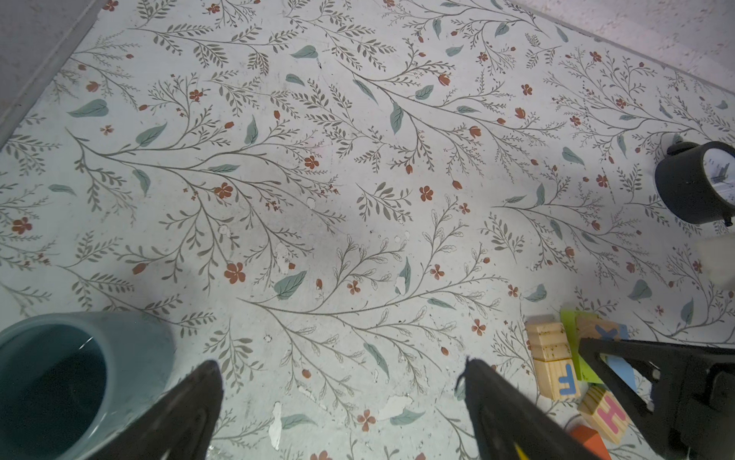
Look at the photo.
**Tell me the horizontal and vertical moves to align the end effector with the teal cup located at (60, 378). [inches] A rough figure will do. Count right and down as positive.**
[-8, 3]

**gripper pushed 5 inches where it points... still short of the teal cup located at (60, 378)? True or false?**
false

